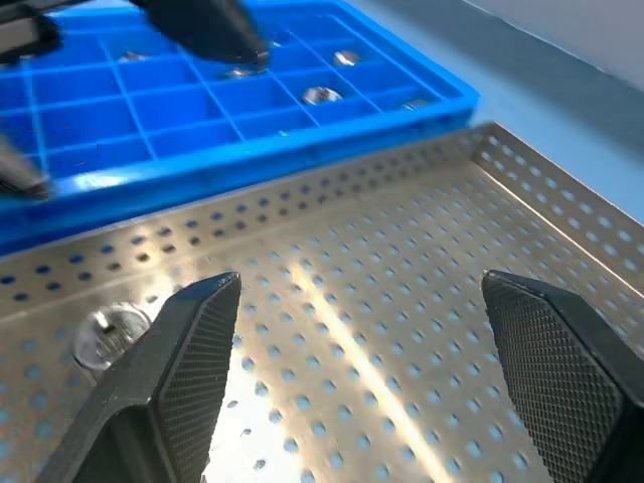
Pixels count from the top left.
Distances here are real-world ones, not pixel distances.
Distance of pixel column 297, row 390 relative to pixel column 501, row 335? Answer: Approximately 141 mm
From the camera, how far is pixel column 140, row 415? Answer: Approximately 57 mm
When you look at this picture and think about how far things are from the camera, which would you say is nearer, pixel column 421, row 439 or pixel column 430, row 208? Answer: Pixel column 421, row 439
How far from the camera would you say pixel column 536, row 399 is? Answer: Approximately 79 mm
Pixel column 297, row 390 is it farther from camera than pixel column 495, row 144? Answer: No
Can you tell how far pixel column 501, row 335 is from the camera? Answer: Approximately 94 mm
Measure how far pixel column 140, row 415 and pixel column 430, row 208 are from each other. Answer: Approximately 295 mm
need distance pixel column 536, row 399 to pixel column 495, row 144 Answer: Approximately 309 mm
